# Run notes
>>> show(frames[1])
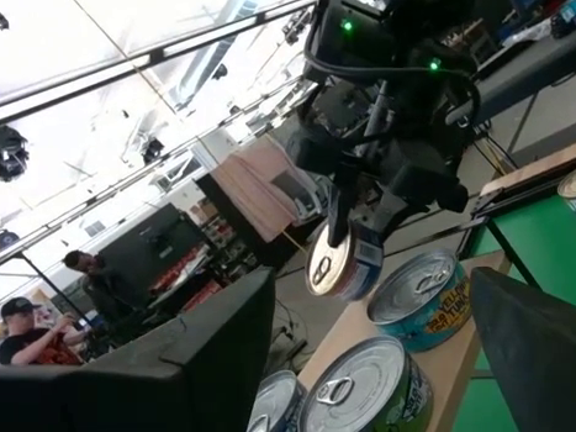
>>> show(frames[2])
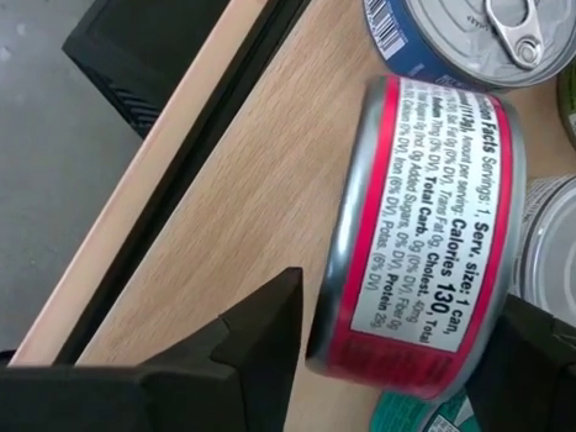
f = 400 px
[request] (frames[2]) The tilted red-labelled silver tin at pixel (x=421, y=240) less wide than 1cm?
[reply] no
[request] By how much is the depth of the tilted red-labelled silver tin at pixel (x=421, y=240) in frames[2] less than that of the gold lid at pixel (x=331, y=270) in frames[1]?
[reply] 31.1cm
